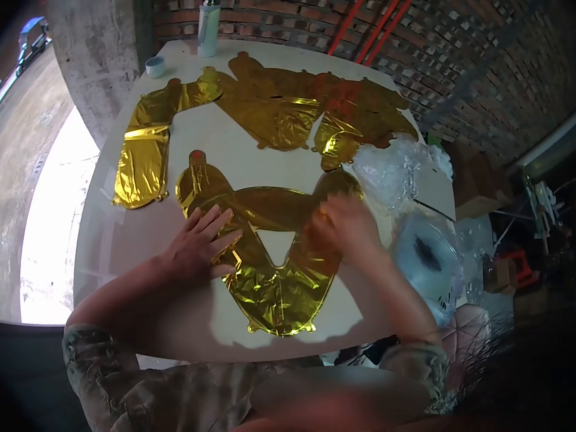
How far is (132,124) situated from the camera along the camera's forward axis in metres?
0.41

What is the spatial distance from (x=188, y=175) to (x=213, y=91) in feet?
0.89

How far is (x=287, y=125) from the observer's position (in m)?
0.52

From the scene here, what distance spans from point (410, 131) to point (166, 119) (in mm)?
766

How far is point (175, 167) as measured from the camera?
1.365 ft

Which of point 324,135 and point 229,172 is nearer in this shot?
point 229,172

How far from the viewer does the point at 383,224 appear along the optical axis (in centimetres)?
48.6

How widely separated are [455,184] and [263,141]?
1.38 meters

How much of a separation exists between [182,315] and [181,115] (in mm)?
440

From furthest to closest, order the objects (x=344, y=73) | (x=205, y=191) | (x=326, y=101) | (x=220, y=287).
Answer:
(x=344, y=73)
(x=326, y=101)
(x=205, y=191)
(x=220, y=287)

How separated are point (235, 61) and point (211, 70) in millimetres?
103

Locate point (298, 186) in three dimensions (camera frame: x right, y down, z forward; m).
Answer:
(0.022, -0.062, 0.463)

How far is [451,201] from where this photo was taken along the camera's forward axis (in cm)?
56.5

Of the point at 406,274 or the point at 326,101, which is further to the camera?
the point at 326,101

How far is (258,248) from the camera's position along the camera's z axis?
40.4 centimetres

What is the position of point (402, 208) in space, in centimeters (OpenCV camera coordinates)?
(29.0, -1.8, 50.9)

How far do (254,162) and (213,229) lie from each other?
17.7 centimetres

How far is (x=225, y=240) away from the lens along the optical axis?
0.37 m

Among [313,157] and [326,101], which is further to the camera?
[326,101]

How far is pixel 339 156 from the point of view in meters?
0.53

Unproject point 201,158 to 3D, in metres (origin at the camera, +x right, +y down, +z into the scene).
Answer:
(-0.185, -0.120, 0.436)

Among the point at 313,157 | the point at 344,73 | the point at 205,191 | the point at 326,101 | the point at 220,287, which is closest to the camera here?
the point at 220,287

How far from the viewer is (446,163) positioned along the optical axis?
1083mm
